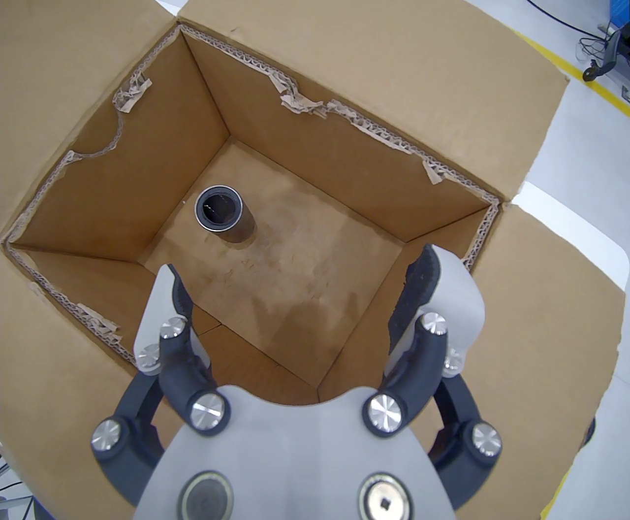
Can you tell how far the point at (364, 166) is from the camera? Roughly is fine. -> 0.21 m.
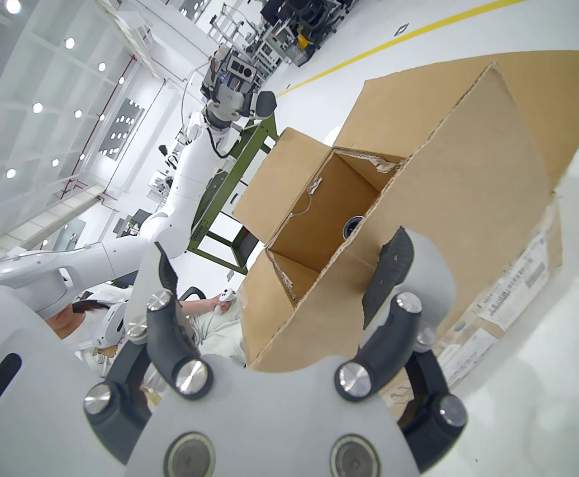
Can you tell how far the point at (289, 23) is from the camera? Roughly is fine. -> 2.87 m.
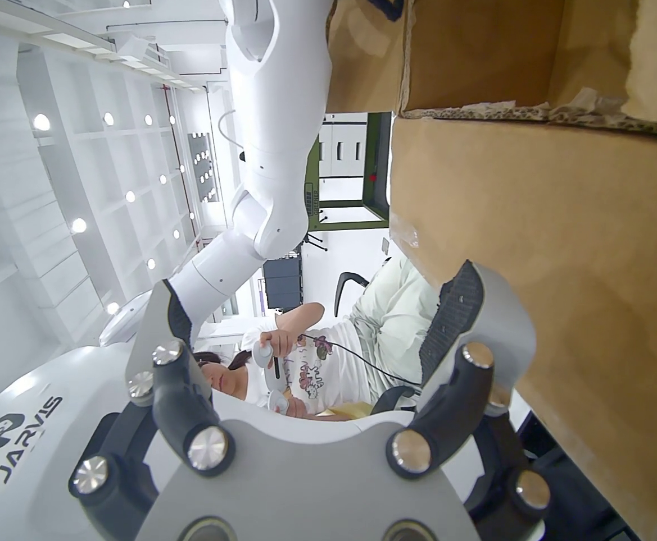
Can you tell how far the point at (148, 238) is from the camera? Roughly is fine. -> 5.49 m.
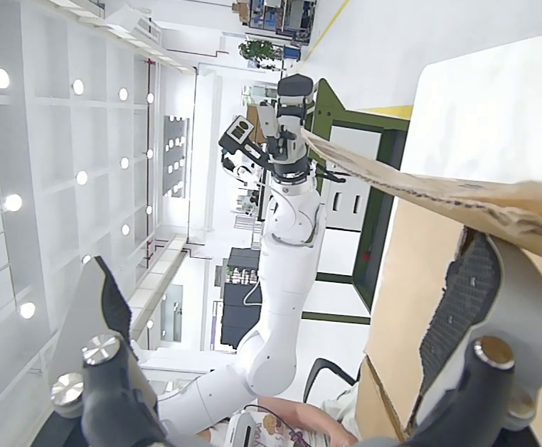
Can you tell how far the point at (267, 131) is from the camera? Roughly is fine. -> 0.48 m.
